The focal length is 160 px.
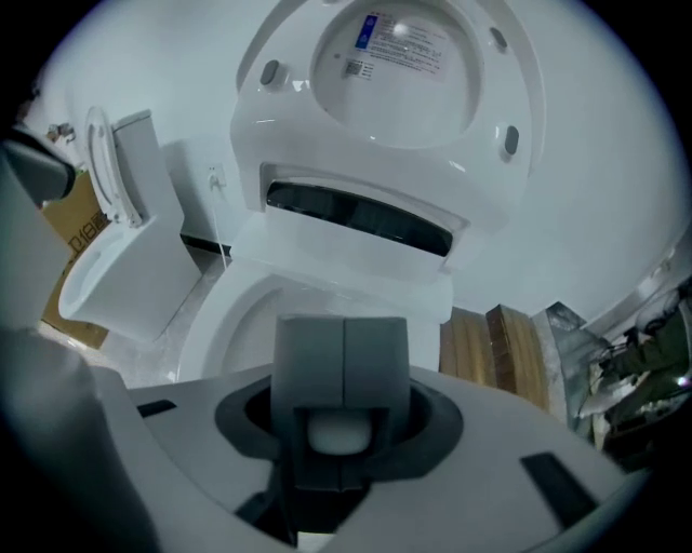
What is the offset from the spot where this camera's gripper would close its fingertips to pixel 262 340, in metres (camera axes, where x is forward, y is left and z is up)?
(0.209, 0.164, -0.078)

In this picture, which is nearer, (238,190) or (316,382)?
(316,382)

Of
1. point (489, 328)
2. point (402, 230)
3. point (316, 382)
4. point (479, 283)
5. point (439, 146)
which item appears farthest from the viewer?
point (489, 328)

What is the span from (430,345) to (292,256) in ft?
0.88

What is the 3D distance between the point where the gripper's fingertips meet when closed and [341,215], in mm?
180

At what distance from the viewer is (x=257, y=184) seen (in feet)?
0.68

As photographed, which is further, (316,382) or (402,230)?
(402,230)

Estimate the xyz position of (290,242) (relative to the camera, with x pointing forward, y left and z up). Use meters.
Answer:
(0.248, 0.083, 0.058)

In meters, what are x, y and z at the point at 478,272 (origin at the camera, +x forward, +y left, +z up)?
(0.513, -0.509, 0.024)

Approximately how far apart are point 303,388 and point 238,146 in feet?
0.92

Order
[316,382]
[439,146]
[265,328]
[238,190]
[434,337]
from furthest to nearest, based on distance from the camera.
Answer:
[238,190] > [265,328] > [434,337] > [439,146] > [316,382]

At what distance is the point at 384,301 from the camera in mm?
255

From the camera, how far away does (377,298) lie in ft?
0.83

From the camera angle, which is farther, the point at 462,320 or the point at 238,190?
the point at 462,320

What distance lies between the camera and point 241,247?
0.840 ft

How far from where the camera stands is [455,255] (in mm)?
223

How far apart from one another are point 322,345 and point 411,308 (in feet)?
0.72

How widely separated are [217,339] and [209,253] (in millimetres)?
814

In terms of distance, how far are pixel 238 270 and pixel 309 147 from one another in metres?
0.22

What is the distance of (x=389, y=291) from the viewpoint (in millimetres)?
252

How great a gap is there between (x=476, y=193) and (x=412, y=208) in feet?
0.28

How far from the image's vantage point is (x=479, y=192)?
0.15 m

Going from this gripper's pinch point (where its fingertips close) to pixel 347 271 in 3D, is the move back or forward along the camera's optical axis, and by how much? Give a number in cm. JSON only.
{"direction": "forward", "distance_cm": 14.4}

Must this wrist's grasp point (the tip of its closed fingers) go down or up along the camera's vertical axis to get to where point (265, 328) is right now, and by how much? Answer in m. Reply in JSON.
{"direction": "down", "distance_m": 0.053}

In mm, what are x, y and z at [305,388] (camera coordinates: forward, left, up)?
(65, 17, -49)

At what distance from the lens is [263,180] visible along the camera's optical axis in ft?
0.69

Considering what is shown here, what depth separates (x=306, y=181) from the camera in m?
0.22
